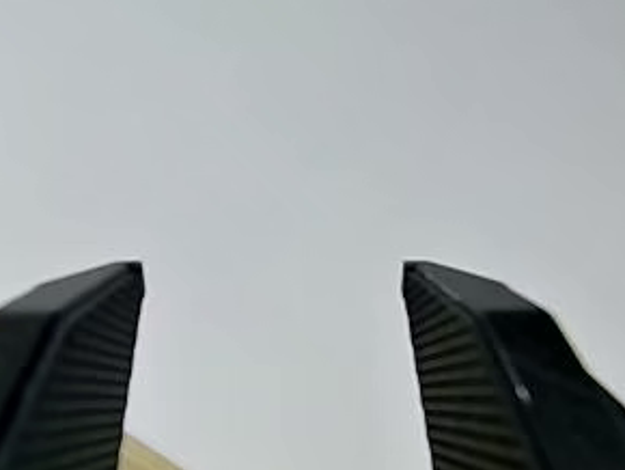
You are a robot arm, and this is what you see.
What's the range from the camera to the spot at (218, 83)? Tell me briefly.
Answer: From the viewpoint of this photo, the spot at (218, 83) is 58.6 centimetres away.
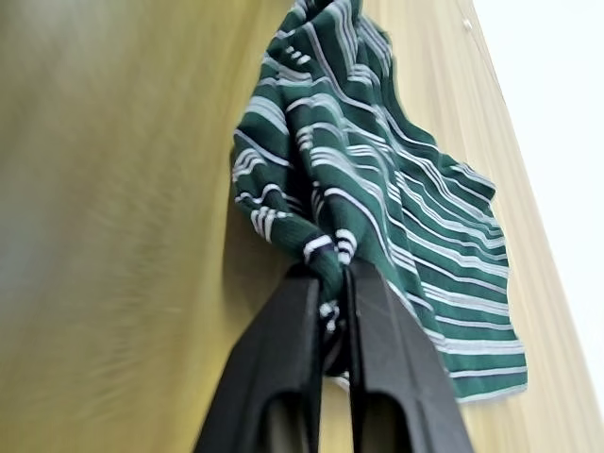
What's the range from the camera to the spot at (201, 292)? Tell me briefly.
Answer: From the viewpoint of this photo, the spot at (201, 292) is 12.0 centimetres away.
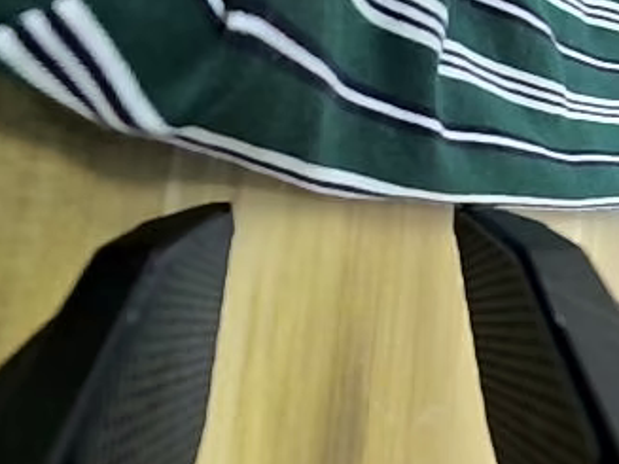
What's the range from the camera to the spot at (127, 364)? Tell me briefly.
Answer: From the viewpoint of this photo, the spot at (127, 364) is 6.2 centimetres away.
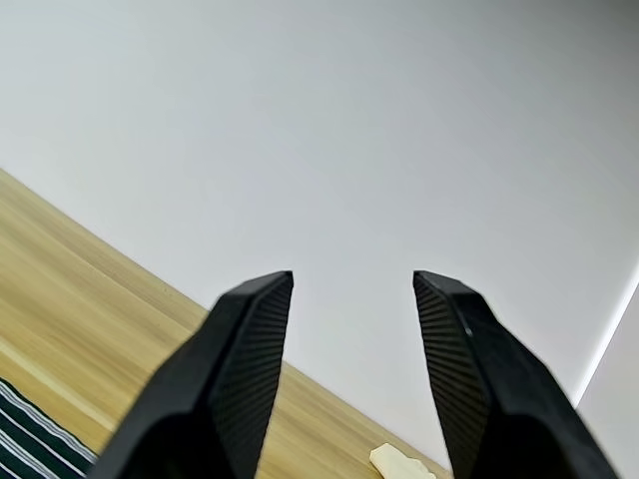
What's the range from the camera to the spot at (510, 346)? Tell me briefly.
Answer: From the viewpoint of this photo, the spot at (510, 346) is 6.2 centimetres away.
